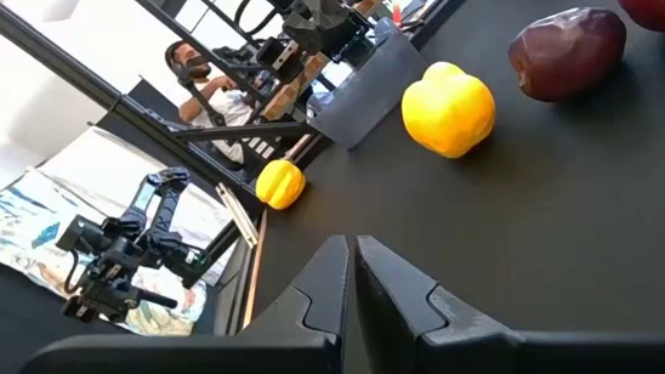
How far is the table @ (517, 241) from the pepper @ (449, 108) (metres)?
around 0.131 m
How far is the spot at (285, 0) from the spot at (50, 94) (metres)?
around 3.177 m
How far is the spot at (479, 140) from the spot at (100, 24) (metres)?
around 3.196 m
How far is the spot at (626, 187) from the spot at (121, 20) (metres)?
around 3.280 m
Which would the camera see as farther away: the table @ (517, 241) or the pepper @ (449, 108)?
the pepper
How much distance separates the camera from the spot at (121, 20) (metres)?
around 2.776 m
